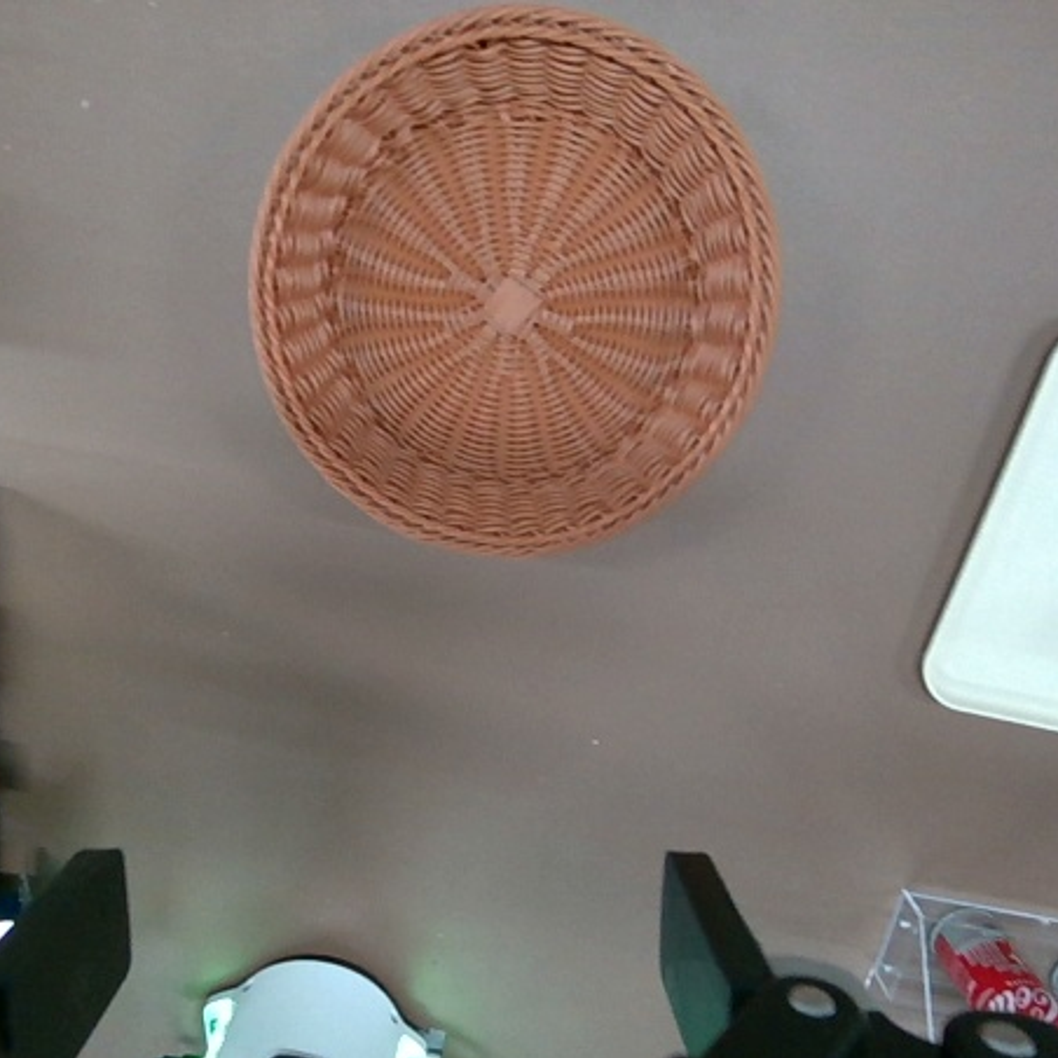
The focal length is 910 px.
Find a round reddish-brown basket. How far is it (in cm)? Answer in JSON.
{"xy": [518, 279], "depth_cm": 54.3}
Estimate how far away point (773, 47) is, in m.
0.497
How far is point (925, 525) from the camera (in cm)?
58.1
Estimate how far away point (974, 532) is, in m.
0.580
